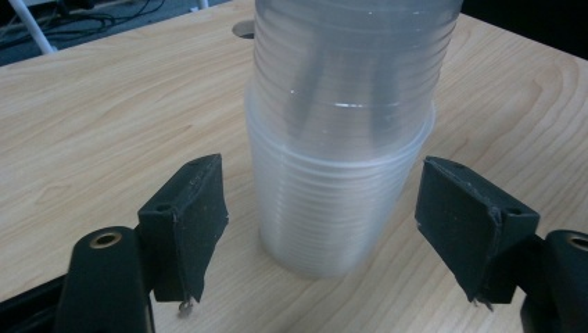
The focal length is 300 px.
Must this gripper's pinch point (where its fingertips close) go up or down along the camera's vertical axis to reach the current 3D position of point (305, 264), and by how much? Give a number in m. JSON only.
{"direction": "down", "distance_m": 0.045}

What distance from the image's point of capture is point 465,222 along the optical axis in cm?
8.0

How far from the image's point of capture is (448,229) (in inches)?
3.43

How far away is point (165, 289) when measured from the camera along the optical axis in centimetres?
7.3

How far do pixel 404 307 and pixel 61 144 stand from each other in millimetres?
261

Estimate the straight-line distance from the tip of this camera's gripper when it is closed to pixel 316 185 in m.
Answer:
0.001

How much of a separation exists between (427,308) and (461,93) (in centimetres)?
21.1

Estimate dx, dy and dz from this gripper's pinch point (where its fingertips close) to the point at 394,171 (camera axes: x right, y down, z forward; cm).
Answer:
(2.9, -0.6, 0.1)

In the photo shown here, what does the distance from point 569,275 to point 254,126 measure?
0.096 m

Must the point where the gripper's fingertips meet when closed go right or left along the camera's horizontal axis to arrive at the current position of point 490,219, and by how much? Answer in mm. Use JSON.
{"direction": "right", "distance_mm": 37}

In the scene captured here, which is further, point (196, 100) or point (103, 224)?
point (196, 100)

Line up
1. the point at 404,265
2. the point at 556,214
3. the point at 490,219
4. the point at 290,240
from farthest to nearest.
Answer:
1. the point at 556,214
2. the point at 404,265
3. the point at 290,240
4. the point at 490,219

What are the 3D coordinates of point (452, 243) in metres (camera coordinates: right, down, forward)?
(0.045, 0.022, 0.085)

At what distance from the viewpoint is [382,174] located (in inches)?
4.45

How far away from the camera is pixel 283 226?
14.4cm

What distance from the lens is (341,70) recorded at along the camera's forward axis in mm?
85

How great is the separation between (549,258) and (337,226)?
80mm

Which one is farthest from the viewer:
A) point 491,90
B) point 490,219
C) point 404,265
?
point 491,90

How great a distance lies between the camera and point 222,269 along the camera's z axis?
0.169 metres

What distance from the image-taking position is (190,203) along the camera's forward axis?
2.97 inches

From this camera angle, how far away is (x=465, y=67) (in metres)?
0.316

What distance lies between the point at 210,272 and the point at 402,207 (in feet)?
0.417

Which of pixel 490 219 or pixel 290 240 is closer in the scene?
pixel 490 219

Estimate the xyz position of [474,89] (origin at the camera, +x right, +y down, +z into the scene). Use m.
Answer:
(0.175, -0.075, 0.289)

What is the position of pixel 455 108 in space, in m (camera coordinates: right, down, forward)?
(0.145, -0.052, 0.269)

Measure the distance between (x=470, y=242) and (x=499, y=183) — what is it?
0.170 m

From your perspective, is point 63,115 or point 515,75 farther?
point 515,75
